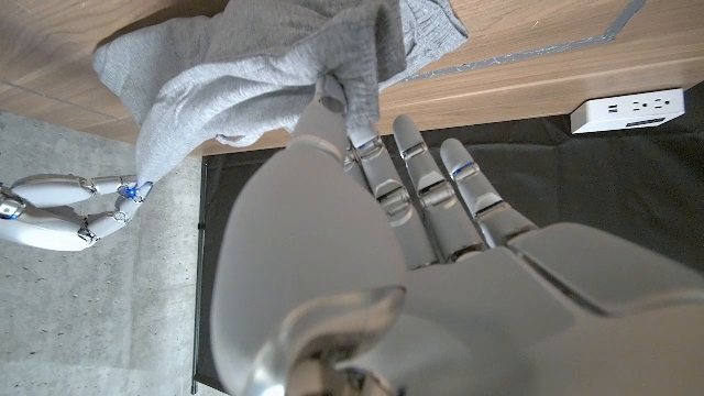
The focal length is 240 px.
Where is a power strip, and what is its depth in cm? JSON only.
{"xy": [629, 109], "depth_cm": 47.8}
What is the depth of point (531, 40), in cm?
34.9
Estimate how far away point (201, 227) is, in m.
1.009
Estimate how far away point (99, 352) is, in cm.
80.4
